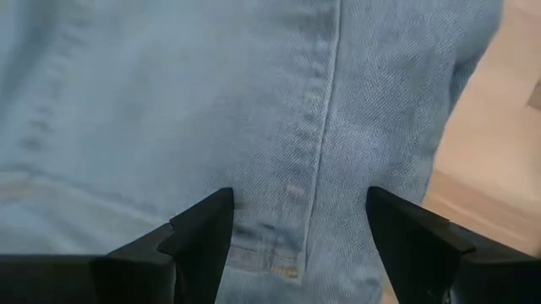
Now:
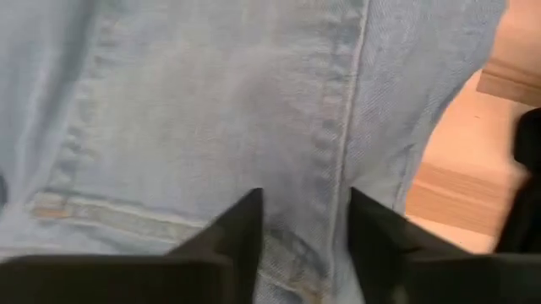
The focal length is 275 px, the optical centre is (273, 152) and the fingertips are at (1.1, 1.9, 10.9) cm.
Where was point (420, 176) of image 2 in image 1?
[441, 190]
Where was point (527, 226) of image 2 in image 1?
out of view
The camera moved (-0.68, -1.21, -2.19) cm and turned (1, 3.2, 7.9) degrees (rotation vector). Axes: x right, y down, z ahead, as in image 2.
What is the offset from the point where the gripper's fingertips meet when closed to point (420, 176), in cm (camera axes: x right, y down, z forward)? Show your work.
Match in image 1: (441, 190)
Lens distortion: small
Corrected for the turn = (441, 190) rotated by (-1, -3.2, -7.9) degrees = (425, 172)
Parallax in x = 425 - 420 = 5 px, too small to triangulate
Estimated depth ≈ 17.8 cm
Right of the camera = (x - centre x) × depth / focal length = (420 - 273) × 17.8 / 275 = 9.5 cm
Down from the camera = (y - centre y) × depth / focal length = (176 - 152) × 17.8 / 275 = 1.6 cm
Offset = (right, down, depth) - fingertips = (9.5, 1.6, 17.8) - (1.1, 1.9, 10.9) = (8.4, -0.3, 6.9) cm
If I closed now, would that point be between the fingertips? no
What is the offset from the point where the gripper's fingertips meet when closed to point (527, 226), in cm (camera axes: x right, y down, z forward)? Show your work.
Match in image 1: out of view, so can't triangulate
Estimated depth ≈ 18.0 cm
Right of the camera ≈ 16.8 cm
Down from the camera ≈ 4.9 cm
Offset = (right, down, depth) - fingertips = (16.8, 4.9, 18.0) - (1.1, 1.9, 10.9) = (15.7, 3.0, 7.1) cm
If I closed now, would that point be between the fingertips? no
